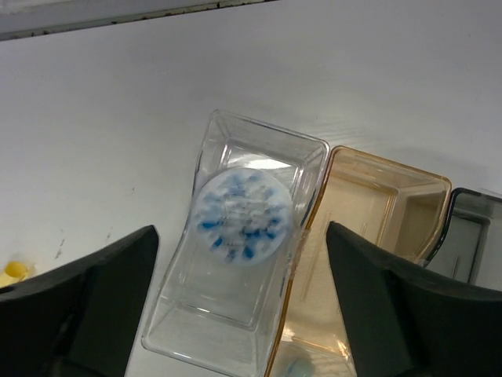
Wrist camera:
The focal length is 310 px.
Q1. Please work out how wide the blue-white patterned roll at (243, 208) is.
1: 1.0 cm
2: 5.9 cm
3: 3.2 cm
4: 1.7 cm
A1. 2

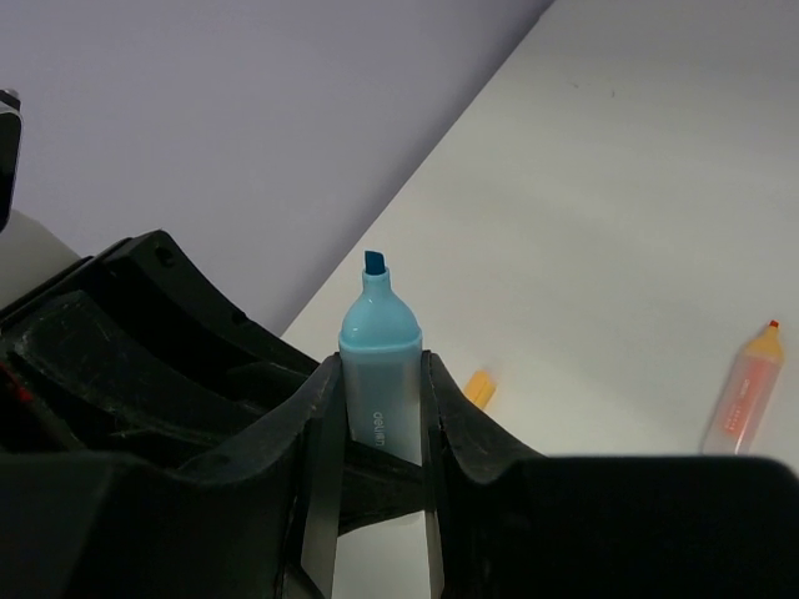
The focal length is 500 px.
Q2. Please work out how wide the blue marker is.
1: 2.2 cm
2: 4.3 cm
A2. 1

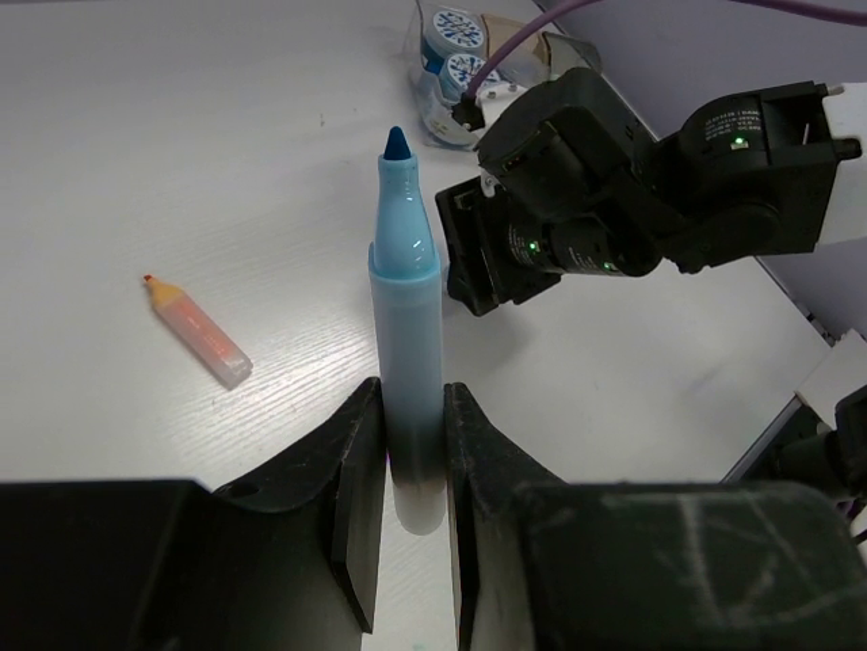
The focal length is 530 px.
Q3. Please work out how wide the orange marker at (176, 308) is.
1: 1.1 cm
2: 2.3 cm
3: 4.9 cm
4: 0.5 cm
A3. 2

